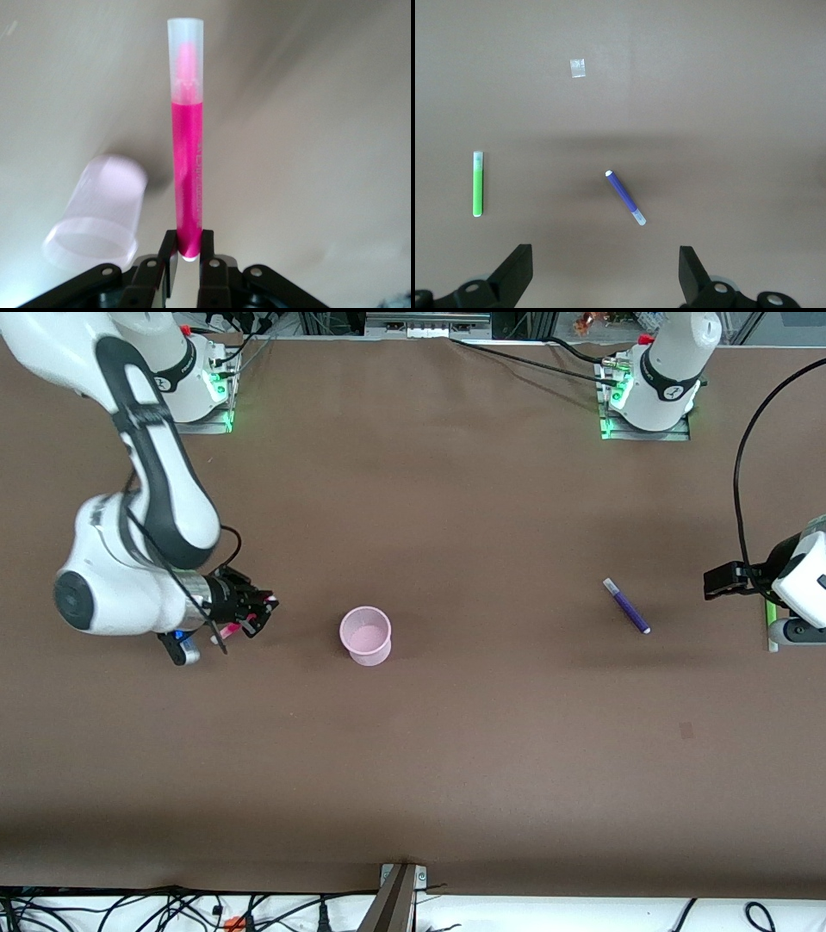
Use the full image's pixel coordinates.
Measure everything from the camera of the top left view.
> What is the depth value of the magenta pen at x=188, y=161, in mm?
It's 123 millimeters away.
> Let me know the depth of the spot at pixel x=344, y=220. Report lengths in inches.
Somewhere near 15.9 inches.
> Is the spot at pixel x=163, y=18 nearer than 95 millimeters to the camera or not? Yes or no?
No
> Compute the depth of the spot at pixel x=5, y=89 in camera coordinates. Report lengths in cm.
Roughly 24.6 centimeters from the viewpoint.
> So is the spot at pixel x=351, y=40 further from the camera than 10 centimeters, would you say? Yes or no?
Yes
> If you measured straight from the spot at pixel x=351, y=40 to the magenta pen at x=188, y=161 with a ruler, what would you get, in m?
About 0.203 meters apart.
